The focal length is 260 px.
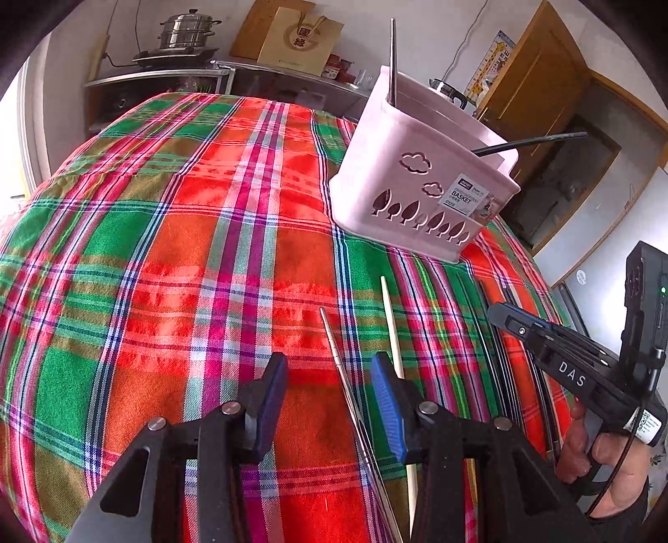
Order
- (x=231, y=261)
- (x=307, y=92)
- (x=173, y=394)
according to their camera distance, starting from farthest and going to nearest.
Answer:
(x=307, y=92) > (x=231, y=261) > (x=173, y=394)

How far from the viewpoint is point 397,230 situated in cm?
21.6

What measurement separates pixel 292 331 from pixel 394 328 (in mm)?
66

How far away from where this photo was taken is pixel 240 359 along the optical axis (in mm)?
119

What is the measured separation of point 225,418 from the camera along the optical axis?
0.068m

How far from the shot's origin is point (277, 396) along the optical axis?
88mm

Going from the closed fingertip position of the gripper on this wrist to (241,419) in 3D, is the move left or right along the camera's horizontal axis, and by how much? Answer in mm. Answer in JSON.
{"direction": "left", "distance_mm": 28}

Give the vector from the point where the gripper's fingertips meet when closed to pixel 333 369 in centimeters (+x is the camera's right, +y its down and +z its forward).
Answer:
(0.2, 0.7, 0.5)

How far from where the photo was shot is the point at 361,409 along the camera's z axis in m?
0.127

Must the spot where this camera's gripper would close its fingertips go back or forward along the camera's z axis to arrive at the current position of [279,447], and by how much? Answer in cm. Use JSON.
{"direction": "back", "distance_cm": 2.9}

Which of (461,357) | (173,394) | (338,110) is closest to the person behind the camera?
(173,394)

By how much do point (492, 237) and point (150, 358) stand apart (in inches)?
17.67

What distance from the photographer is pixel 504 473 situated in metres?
0.042

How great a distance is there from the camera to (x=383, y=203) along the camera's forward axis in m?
0.194

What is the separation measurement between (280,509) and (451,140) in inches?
9.38

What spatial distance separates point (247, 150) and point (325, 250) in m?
0.159

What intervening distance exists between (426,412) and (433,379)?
0.093 metres

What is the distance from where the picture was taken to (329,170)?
26.4 cm

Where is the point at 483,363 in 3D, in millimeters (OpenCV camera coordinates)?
(127, 59, 181)

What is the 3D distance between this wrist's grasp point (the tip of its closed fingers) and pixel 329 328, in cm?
2.2

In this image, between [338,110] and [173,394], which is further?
[338,110]

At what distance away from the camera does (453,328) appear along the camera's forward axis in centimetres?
18.7

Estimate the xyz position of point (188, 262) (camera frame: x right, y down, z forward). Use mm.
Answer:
(-86, -18, 137)

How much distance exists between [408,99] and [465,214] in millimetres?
112

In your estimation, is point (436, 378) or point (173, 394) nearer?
point (173, 394)

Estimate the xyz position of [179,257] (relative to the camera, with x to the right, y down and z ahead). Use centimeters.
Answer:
(-9.2, -2.1, 13.6)

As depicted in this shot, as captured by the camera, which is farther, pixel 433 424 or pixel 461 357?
pixel 461 357
